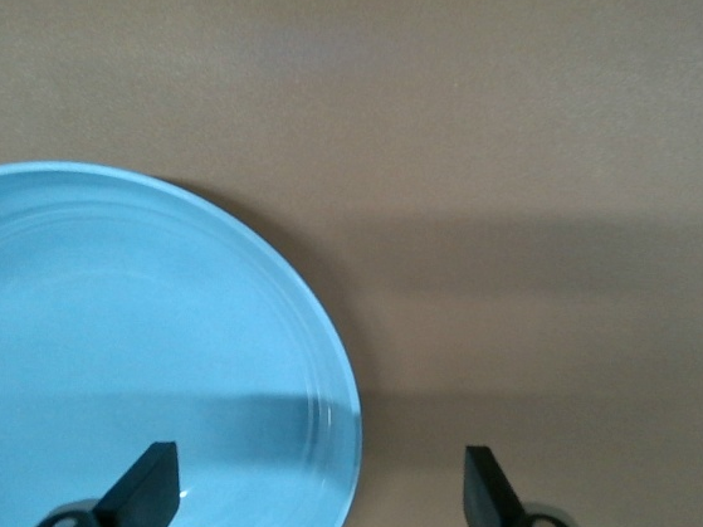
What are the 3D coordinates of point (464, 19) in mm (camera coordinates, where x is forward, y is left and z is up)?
(171, -40, 85)

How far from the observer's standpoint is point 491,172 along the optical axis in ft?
0.59

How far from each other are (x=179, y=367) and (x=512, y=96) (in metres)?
0.16

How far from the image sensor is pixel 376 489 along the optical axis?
0.673 feet

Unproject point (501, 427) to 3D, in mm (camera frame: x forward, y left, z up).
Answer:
(200, -63, -68)

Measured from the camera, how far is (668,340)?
193 mm

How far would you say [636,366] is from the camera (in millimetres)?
195

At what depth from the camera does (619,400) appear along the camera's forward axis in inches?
7.79

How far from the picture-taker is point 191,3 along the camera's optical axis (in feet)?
0.56

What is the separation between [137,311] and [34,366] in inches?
1.91

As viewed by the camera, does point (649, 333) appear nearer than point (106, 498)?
No

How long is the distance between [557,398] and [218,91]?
178 millimetres

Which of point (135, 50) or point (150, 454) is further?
point (135, 50)

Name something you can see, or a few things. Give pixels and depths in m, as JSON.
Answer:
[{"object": "blue plate", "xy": [117, 355], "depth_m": 0.191}]

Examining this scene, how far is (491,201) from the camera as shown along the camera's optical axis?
18.3 cm

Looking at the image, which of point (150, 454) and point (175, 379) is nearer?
point (150, 454)

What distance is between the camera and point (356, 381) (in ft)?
0.64

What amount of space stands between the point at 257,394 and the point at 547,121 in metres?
0.15
